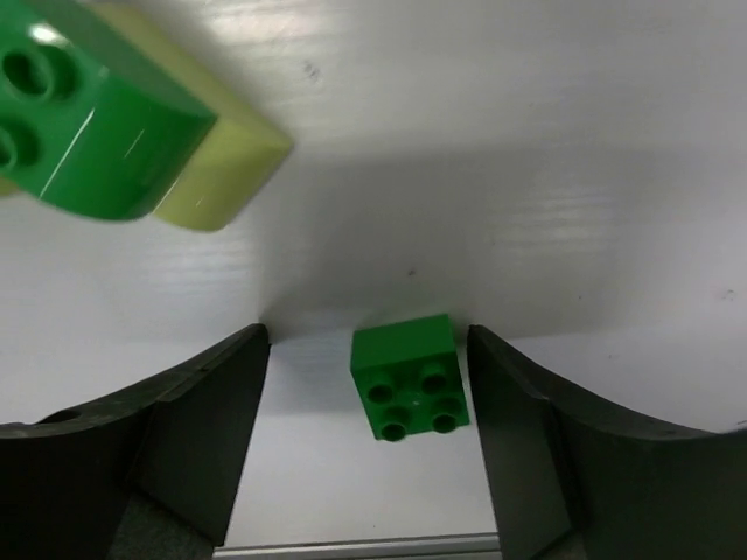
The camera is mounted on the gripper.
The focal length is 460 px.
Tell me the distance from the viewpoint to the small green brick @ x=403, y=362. 13.1 centimetres
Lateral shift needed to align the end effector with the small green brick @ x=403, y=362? right: 1.1 centimetres
